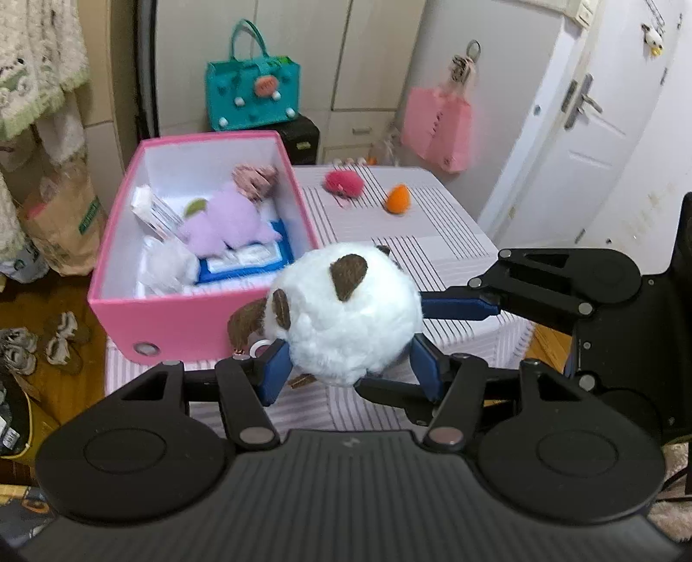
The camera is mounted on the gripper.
### Tell me the distance between the camera and point (605,265). Give it in cm. No need to be exact.
~13 cm

### Along the viewing direction, how far away is point (164,76) in cm? No need to be exact.
~79 cm

### Now determine: point (525,194) or point (104,372), which is farther from the camera?
point (525,194)

